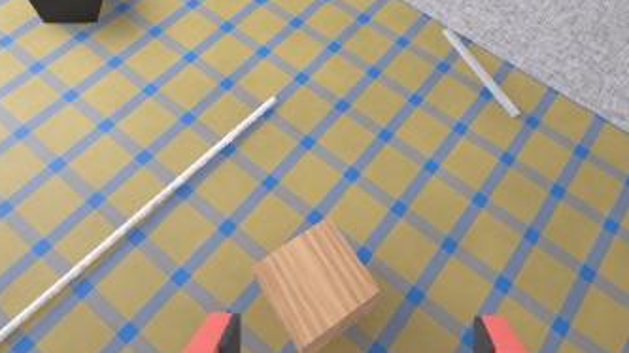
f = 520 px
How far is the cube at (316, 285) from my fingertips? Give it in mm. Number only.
85
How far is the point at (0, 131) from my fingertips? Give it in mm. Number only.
265
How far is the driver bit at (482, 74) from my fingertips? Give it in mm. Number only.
227
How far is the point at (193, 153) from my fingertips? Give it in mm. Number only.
188
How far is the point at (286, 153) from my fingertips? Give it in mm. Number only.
170
